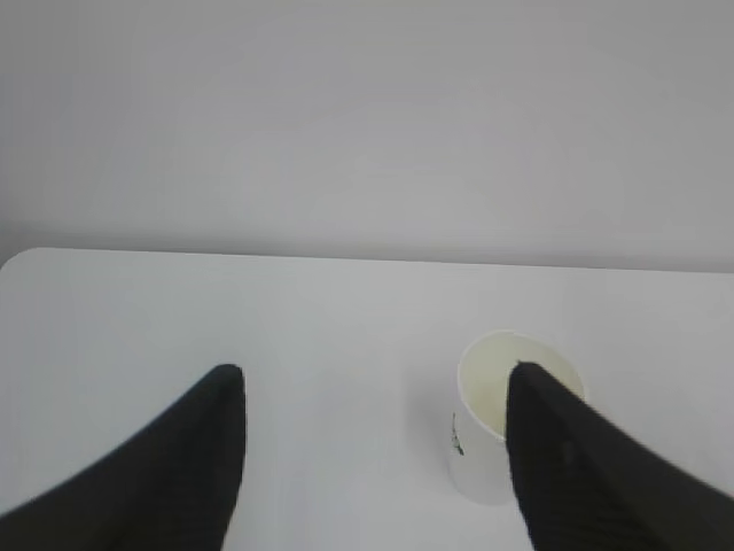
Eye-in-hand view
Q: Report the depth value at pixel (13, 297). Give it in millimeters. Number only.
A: 524
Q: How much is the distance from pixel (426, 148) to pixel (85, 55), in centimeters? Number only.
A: 29.3
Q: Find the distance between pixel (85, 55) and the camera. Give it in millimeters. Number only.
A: 455
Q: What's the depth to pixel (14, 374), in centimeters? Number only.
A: 46.5
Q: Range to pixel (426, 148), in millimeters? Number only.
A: 519
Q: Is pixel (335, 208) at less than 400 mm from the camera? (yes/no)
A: no
